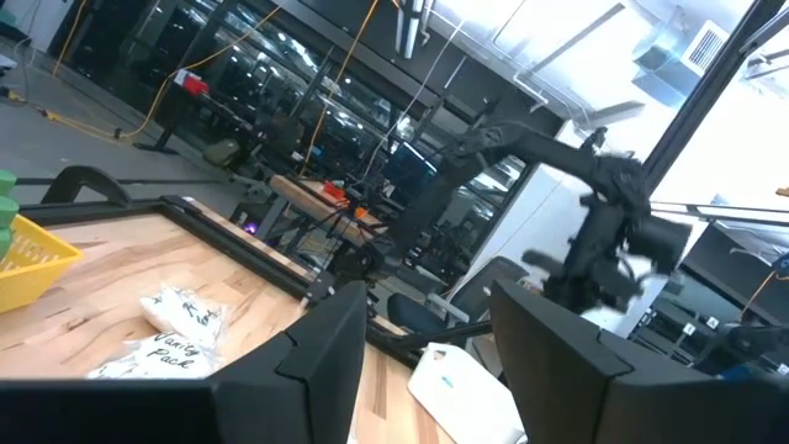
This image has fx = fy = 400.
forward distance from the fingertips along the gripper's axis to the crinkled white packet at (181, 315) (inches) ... 10.6
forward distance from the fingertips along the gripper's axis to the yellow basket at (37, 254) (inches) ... 9.3
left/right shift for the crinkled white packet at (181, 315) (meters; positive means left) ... 0.241
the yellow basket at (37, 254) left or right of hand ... left
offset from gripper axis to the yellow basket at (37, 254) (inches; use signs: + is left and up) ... 13.5, -3.7
